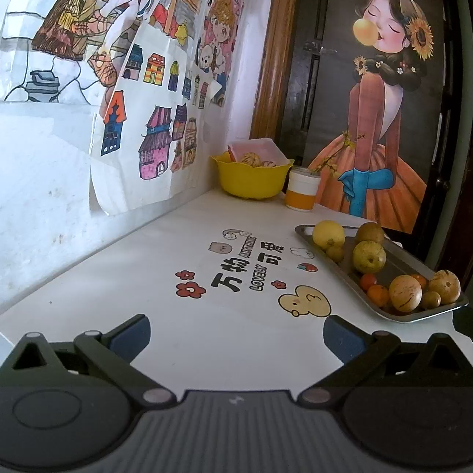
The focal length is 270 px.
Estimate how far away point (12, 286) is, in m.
0.183
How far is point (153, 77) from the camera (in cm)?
30.0
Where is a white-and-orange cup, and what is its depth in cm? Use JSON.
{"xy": [302, 188], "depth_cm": 64.6}
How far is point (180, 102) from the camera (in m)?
0.387
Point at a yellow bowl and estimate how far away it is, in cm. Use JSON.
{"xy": [245, 181], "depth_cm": 63.3}
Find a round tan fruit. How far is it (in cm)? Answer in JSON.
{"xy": [445, 282], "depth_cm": 29.1}
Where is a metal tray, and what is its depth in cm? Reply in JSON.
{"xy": [400, 262], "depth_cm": 42.9}
